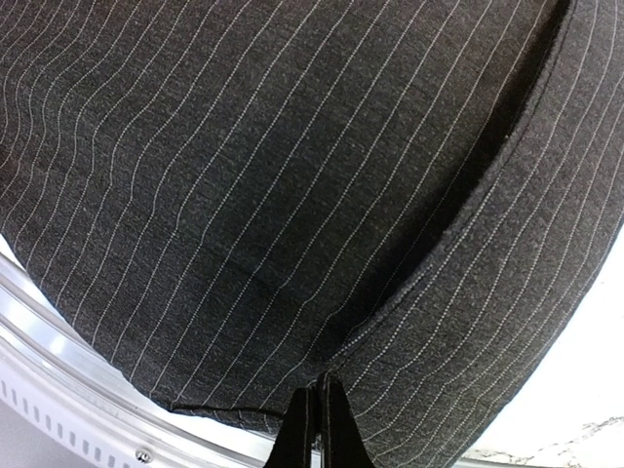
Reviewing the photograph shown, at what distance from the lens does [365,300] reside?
4.84 inches

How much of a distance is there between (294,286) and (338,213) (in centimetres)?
3.2

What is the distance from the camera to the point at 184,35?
110mm

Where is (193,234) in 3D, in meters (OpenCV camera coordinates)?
(-0.043, 0.001, 0.126)

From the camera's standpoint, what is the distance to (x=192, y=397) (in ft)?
0.44

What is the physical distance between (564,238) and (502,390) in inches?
2.90

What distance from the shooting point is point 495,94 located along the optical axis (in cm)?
10.7

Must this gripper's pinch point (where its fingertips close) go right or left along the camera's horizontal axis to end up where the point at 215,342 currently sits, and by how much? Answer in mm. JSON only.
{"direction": "left", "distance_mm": 38}

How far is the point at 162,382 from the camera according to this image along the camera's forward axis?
134mm

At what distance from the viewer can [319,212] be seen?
0.12 metres

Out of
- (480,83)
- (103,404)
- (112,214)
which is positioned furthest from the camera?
(103,404)

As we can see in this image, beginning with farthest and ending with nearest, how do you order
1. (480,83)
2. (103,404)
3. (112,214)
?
(103,404) → (112,214) → (480,83)

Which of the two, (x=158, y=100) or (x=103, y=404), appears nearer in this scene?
(x=158, y=100)

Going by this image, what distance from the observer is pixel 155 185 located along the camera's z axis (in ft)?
0.41

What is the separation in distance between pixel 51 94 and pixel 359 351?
0.18 m

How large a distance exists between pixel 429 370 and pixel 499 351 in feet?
0.11

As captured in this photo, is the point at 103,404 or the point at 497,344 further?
the point at 103,404

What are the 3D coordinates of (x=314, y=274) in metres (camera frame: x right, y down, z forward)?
(0.004, 0.016, 0.125)

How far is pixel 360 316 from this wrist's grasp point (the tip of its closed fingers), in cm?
4.1

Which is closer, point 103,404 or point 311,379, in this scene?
point 311,379

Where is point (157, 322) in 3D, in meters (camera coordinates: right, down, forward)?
(-0.063, 0.039, 0.132)

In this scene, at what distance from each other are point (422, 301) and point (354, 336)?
0.095 ft

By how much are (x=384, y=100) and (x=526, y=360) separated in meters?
0.13

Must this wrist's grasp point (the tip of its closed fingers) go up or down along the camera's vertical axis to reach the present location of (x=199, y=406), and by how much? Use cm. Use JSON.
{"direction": "down", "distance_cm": 2.9}

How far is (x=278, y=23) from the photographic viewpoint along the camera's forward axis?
0.11 meters

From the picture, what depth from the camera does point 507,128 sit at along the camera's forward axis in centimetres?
10.6

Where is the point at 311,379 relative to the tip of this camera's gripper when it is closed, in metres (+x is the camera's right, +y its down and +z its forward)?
(0.002, 0.009, 0.036)
